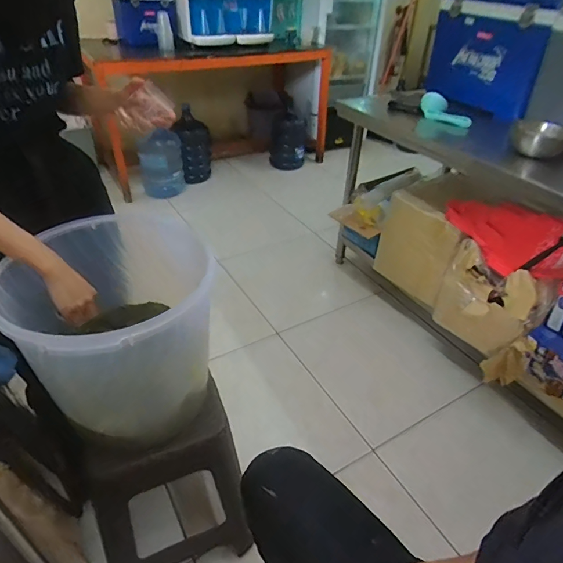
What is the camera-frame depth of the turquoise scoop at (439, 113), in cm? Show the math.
Edge pixels: (419, 107), (471, 120)
True span across the line of sight ≈ 19.4 cm
Span in the image = √((471 - 419)² + (120 - 107)²) = 54 px
Focal length ≈ 410 px
Depth = focal length · true span / span in the image = 410 · 19.4 / 54 = 147.3 cm
